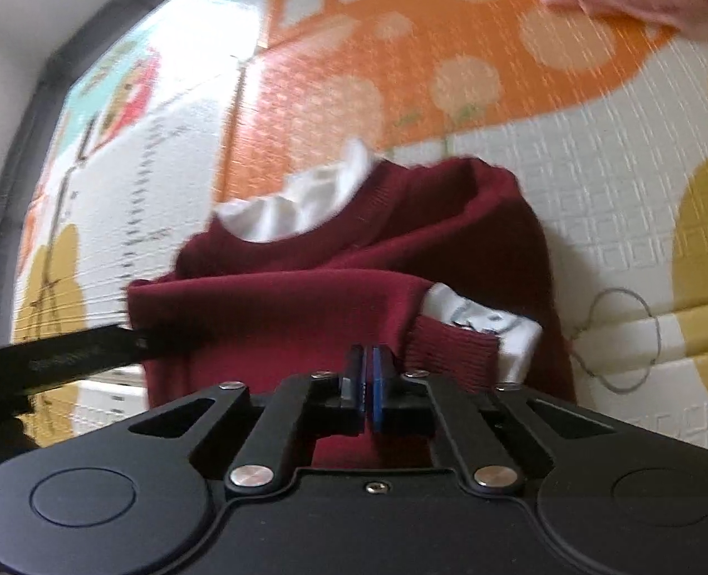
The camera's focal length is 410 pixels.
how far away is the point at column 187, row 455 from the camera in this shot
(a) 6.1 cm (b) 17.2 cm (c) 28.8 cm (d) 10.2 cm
a
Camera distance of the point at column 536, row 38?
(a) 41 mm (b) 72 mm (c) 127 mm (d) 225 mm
d
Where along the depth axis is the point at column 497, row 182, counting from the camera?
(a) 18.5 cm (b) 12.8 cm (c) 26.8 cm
a
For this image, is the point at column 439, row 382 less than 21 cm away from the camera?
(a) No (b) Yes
b
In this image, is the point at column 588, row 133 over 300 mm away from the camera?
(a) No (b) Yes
a
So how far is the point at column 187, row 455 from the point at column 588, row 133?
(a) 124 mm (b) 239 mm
b
